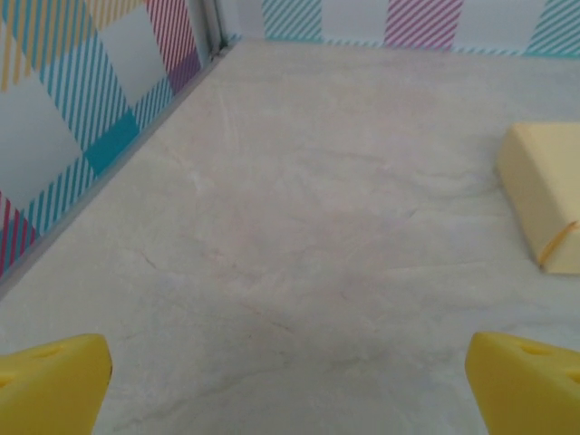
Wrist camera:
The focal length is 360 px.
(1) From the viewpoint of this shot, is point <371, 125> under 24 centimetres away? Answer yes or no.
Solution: No.
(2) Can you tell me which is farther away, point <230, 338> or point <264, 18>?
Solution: Point <264, 18>.
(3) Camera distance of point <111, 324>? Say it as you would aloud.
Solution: Twenty-two centimetres.
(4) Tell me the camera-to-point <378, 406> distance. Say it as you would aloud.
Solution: Eighteen centimetres.
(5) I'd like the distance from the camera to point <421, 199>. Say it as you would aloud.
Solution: Twenty-seven centimetres.
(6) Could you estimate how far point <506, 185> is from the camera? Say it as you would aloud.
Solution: Twenty-seven centimetres.
